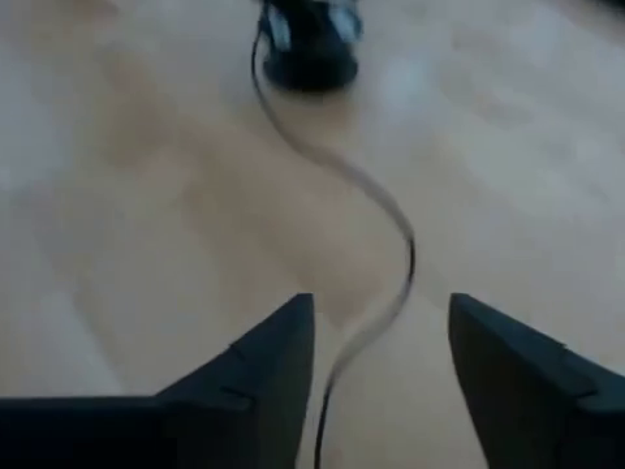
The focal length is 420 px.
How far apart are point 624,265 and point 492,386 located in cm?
18.1

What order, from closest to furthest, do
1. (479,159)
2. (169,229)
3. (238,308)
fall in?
1. (238,308)
2. (169,229)
3. (479,159)

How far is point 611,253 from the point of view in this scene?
0.696 ft

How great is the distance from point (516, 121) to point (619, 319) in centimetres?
13.7

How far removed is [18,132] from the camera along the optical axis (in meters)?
0.262

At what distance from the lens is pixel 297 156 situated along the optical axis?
25.0cm

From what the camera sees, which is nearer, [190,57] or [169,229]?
[169,229]

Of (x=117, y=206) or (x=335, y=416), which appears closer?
(x=335, y=416)

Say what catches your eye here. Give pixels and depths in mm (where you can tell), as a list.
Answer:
- puck (305, 46): 269 mm
- cord (412, 253)

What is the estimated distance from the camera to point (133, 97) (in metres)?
0.279

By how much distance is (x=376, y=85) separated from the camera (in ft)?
0.933

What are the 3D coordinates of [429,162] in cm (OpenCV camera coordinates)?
(7.0, -4.3, 24.7)

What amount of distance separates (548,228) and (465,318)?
0.521 feet

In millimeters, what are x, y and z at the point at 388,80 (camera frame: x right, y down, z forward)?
(53, -106, 287)

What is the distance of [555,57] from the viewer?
30.1 cm

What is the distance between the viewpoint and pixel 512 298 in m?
0.200

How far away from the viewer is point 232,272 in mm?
210

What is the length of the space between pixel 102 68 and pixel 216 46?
77 mm
